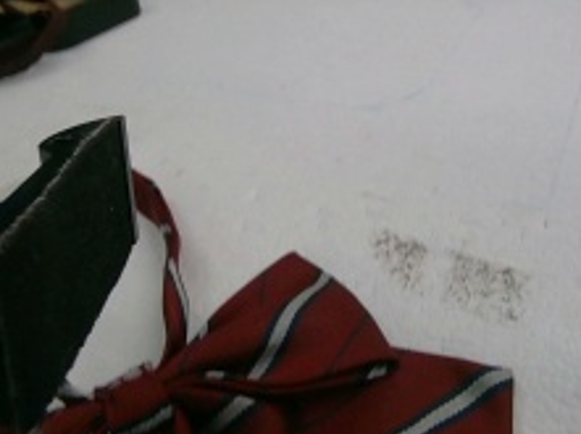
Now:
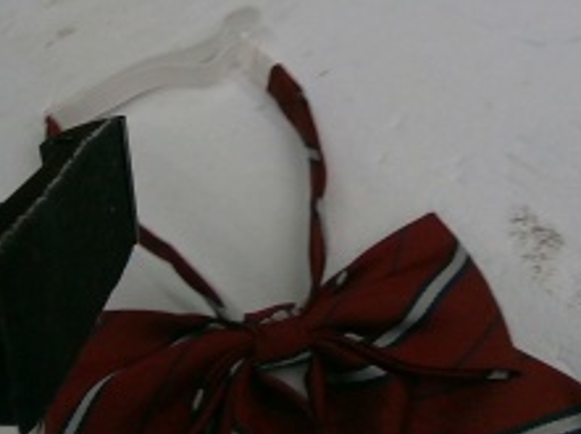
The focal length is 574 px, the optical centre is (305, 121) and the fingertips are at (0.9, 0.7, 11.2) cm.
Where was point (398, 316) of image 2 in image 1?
[261, 343]
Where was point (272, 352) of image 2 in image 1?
[125, 416]
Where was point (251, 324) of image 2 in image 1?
[100, 394]
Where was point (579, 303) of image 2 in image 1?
[452, 295]
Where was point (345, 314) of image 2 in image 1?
[205, 355]
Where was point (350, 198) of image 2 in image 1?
[214, 266]
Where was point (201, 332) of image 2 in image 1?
[45, 418]
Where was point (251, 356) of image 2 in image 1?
[100, 427]
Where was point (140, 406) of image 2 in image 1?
out of view
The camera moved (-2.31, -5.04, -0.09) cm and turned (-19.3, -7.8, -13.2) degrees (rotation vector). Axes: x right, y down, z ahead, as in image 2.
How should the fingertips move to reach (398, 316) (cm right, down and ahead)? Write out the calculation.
Match in image 1: (261, 343)
Lens distortion: small
With the camera's turn undone = (261, 343) rotated by (19.3, 7.8, 13.2) degrees = (315, 134)
Shift in y = 134 − 316 = -182 px
Pixels from centre = 134 − 121 = 13 px
Depth = (focal length × move down − pixels from centre × move ahead) ÷ shift = (574 × (-5.04) − 13 × (-0.09)) ÷ (-182) = (-2892.96 − (-1.17)) ÷ (-182) = -2891.79 ÷ (-182) = 15.9 cm
Right of the camera = (x − centre x) × depth ÷ focal length = (398 − 305) × 15.9 ÷ 574 = 2.6 cm
Down from the camera = (y − centre y) × depth ÷ focal length = (316 − 121) × 15.9 ÷ 574 = 5.4 cm
From the fingertips = (right, down, depth) − fingertips = (2.6, 5.4, 15.9) − (0.9, 0.7, 11.2) = (1.7, 4.7, 4.7) cm
Between the fingers? no
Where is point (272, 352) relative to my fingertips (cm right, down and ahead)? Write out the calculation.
Match in image 1: (125, 416)
Lens distortion: small
With the camera's turn undone = (125, 416) rotated by (19.3, 7.8, 13.2) degrees = (186, 163)
Shift in y = 163 − 352 = -189 px
Pixels from centre = 163 − 121 = 42 px
Depth = (focal length × move down − pixels from centre × move ahead) ÷ shift = (574 × (-5.04) − 42 × (-0.09)) ÷ (-189) = (-2892.96 − (-3.78)) ÷ (-189) = -2889.18 ÷ (-189) = 15.3 cm
Right of the camera = (x − centre x) × depth ÷ focal length = (272 − 305) × 15.3 ÷ 574 = -0.9 cm
Down from the camera = (y − centre y) × depth ÷ focal length = (352 − 121) × 15.3 ÷ 574 = 6.2 cm
From the fingertips = (right, down, depth) − fingertips = (-0.9, 6.2, 15.3) − (0.9, 0.7, 11.2) = (-1.8, 5.5, 4.1) cm
Between the fingers? no
